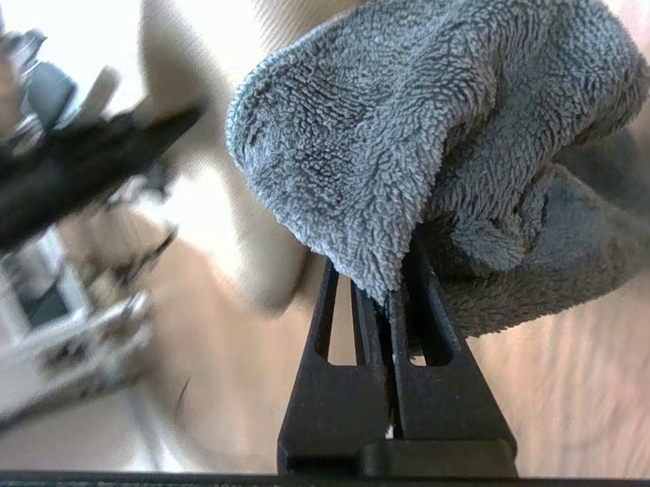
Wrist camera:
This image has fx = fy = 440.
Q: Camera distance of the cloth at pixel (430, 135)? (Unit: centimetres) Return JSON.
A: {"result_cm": 10.0}
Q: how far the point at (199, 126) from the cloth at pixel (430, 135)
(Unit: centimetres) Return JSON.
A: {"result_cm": 33.9}
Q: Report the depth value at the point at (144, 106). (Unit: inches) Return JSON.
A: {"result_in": 14.2}
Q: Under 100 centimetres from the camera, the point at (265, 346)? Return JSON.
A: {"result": true}
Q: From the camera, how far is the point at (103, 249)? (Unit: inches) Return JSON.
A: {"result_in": 60.8}
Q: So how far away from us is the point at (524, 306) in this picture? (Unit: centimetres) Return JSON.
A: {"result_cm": 13.1}
